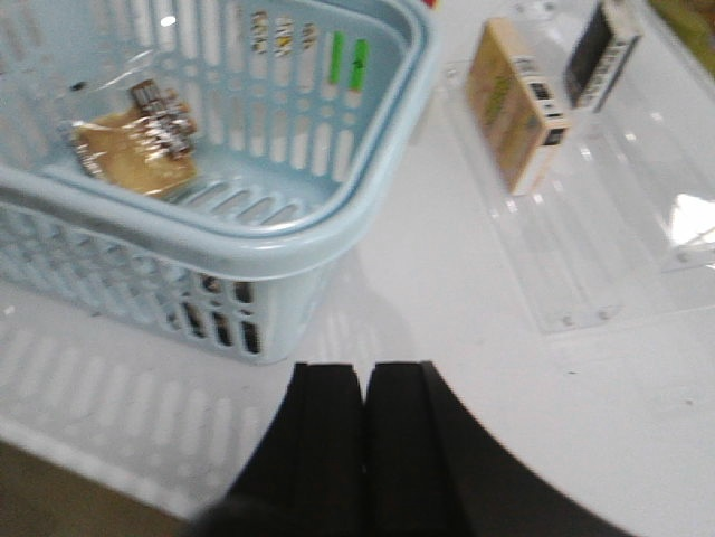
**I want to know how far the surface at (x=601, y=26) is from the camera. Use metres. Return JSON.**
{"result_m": 0.438}

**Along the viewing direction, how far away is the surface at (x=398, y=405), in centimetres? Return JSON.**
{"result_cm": 9.9}

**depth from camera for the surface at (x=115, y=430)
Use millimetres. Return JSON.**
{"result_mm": 360}

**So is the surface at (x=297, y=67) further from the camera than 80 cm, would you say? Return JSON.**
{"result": false}

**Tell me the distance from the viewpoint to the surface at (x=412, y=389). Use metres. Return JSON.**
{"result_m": 0.104}

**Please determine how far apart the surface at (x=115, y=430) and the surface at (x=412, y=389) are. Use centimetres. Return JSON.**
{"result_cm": 31.8}

